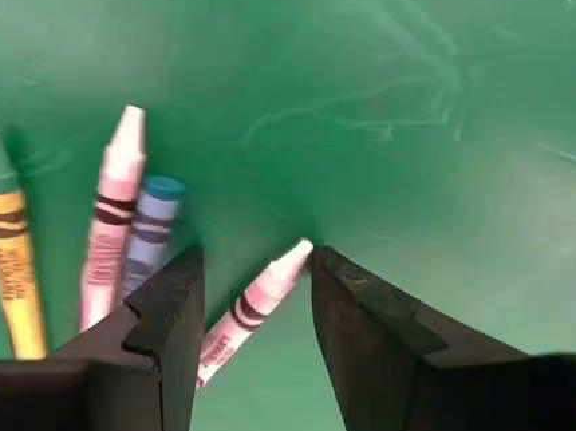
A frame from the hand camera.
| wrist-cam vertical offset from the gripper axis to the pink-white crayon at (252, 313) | down 1 cm |
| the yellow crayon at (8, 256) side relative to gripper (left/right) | left |
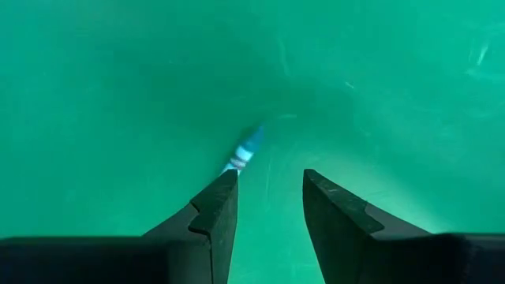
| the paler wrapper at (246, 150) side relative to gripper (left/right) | left |
